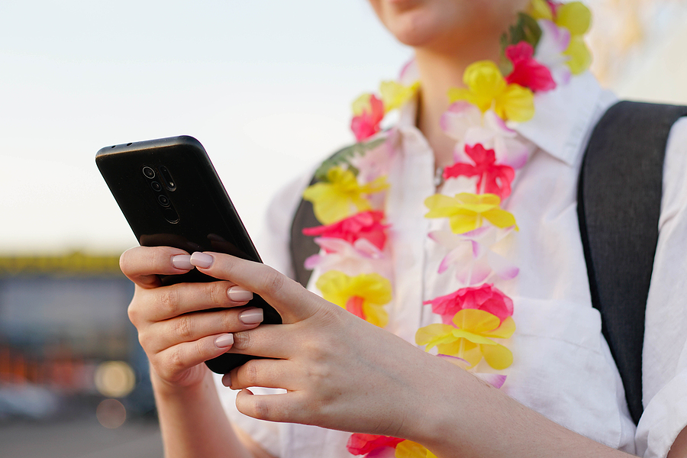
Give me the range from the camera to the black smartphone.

approx. 47.2 cm

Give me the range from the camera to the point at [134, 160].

approx. 46.3 cm

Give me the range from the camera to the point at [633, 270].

approx. 55.6 cm

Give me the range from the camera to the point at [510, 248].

approx. 62.9 cm

